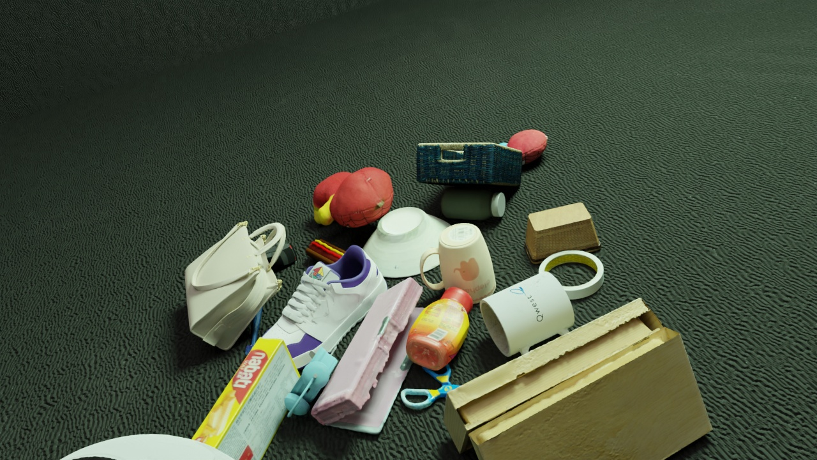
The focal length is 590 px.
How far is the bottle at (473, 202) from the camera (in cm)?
106.4
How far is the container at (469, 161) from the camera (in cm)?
107.7
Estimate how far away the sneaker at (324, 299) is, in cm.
89.2
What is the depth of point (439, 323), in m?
0.803
